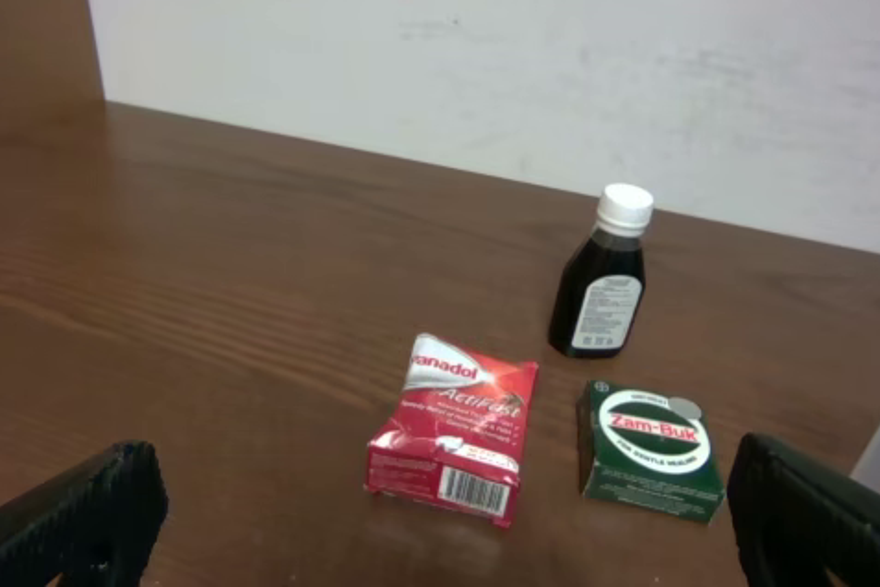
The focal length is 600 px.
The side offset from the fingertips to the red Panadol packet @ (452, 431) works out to 0.9 centimeters right.
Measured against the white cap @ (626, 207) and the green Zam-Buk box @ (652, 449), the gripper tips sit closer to the green Zam-Buk box.
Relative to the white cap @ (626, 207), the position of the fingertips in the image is lower.
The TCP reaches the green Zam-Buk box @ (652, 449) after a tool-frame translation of 10.7 centimeters right, 14.1 centimeters down and 15.0 centimeters forward.
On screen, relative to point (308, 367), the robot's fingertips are lower.
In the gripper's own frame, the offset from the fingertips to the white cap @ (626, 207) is 10.7 centimeters right, 5.1 centimeters down and 24.1 centimeters forward.
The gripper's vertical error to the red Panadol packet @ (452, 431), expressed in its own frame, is 12.0 centimeters down.
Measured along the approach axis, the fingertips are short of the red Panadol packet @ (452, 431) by 14.0 centimeters.
